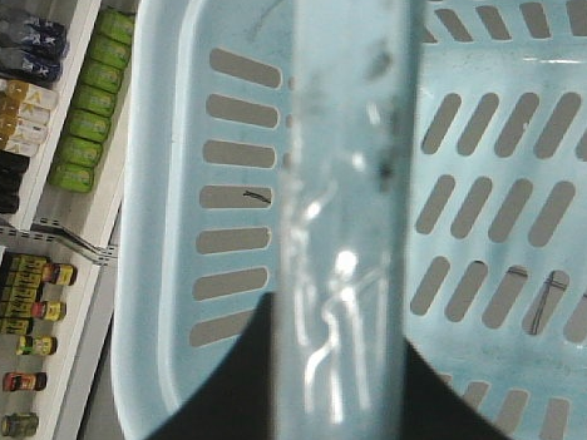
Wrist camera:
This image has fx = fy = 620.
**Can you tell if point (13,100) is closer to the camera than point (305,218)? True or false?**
False.

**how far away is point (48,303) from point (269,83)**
229.9 cm.

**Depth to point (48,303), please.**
235.1 cm.

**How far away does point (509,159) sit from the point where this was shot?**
29.6 cm.

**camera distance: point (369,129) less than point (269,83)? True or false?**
True.

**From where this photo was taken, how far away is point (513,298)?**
29.8 cm.

